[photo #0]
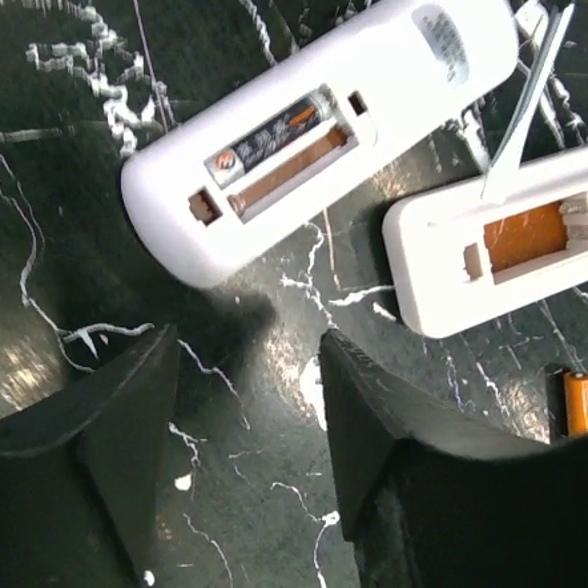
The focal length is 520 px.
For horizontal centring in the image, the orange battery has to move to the left.
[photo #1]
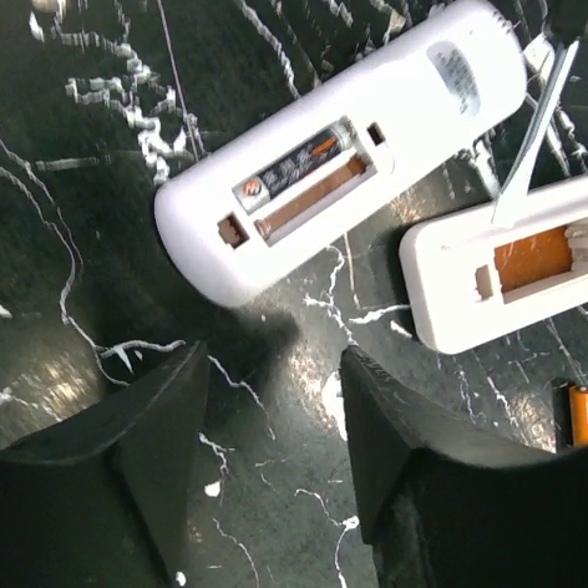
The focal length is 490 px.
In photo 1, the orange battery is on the right.
